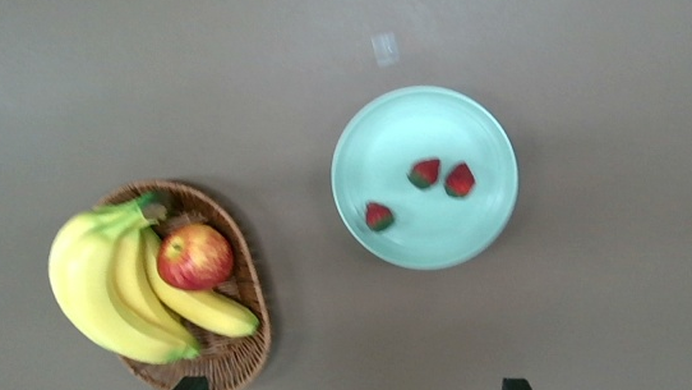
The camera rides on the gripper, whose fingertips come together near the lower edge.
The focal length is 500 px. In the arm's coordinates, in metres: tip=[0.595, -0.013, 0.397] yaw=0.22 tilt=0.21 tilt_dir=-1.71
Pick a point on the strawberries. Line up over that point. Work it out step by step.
Strawberries: pixel (424, 173)
Where the gripper would land: (404, 156)
Error right in the image ≈ 0.021 m
Error up in the image ≈ -0.014 m
Image right, in the arm's axes = (cos(yaw), sin(yaw)) = (cos(0.22), sin(0.22)) = (0.976, 0.218)
Image up, in the arm's axes = (-sin(yaw), cos(yaw)) = (-0.218, 0.976)
Move = error right × image right + error up × image up = 0.021 × (0.976, 0.218) + (-0.014) × (-0.218, 0.976) = (0.024, -0.009) m
Goal = tip + move = (0.595, -0.013) + (0.024, -0.009) = (0.619, -0.022) m
Distance to move = √(0.024² + (-0.009)²) = 0.026 m
Lined up before the move (within 0.02 m)? 0.026 ≥ 0.02, so no
